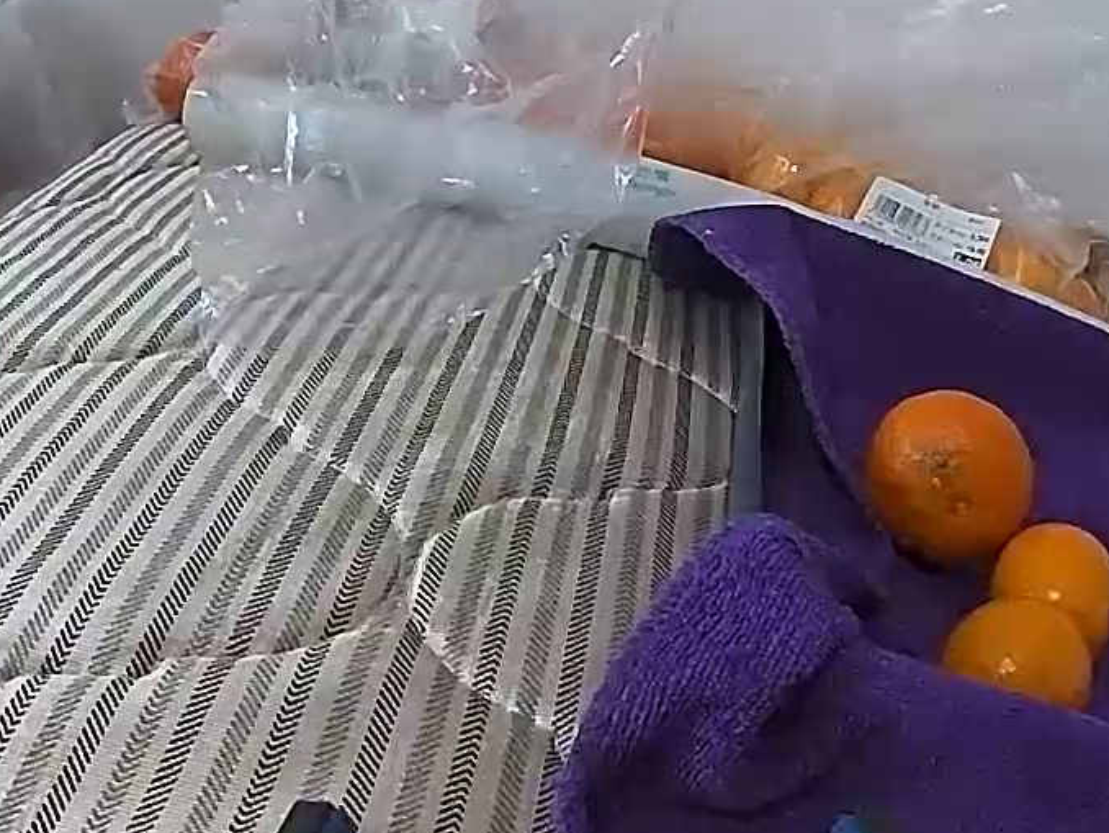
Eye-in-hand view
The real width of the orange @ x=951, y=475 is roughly 4.1 cm.
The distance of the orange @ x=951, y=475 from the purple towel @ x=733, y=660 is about 9.9 cm.
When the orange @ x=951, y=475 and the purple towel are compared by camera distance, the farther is the orange.
